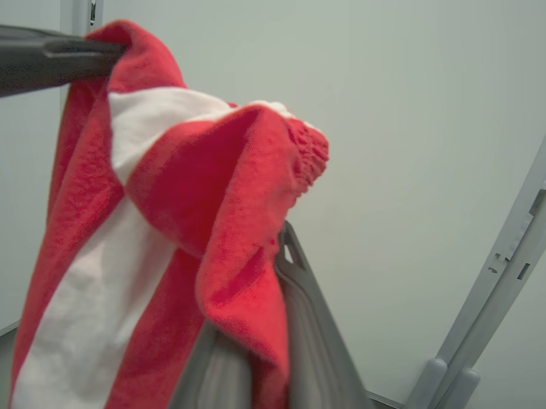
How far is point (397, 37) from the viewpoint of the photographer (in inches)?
21.16

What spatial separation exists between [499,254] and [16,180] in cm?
100.1

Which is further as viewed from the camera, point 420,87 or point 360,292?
point 360,292

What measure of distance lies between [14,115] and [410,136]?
779 millimetres

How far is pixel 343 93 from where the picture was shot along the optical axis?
58.1 centimetres

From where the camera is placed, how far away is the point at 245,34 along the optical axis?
1.977 feet

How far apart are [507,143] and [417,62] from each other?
0.221 meters

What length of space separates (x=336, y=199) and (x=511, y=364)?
503 mm

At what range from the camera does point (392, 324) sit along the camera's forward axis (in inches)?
24.66

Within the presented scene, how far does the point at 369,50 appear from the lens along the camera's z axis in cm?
55.3

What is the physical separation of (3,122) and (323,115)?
629 millimetres

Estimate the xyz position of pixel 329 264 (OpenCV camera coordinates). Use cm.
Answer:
(13.2, 14.0, 65.2)

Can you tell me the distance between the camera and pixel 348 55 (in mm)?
564

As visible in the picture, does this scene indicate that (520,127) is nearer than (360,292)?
Yes

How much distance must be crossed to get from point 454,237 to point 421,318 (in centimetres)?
19.1

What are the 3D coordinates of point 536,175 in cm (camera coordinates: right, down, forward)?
(47.5, -5.3, 51.5)

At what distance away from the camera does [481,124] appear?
1.734ft

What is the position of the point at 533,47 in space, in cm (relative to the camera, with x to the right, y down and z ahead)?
(43.8, -26.5, 48.5)

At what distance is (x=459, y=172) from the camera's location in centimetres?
55.2

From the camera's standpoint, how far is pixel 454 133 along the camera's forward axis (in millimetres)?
543
